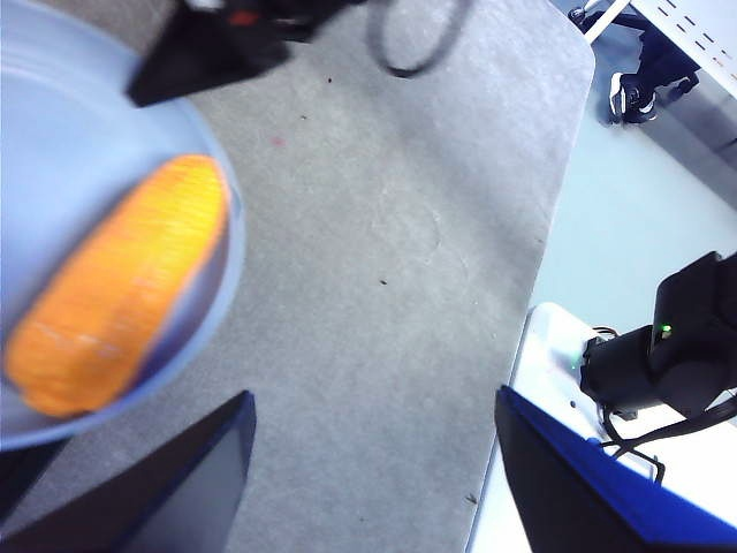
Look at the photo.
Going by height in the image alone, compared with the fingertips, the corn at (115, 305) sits higher.
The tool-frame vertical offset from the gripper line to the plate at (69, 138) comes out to 4.0 cm up.
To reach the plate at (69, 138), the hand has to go left.
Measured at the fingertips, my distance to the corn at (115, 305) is 17.7 cm.
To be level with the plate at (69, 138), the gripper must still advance 20.2 cm.
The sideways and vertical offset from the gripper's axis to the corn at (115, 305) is 12.5 cm left and 2.9 cm down.
